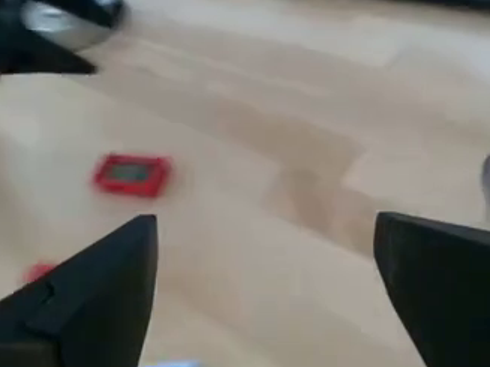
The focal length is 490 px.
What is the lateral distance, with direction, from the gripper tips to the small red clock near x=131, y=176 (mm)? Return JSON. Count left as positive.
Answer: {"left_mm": 95}
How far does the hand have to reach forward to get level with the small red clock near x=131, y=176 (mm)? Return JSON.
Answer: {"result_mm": 295}
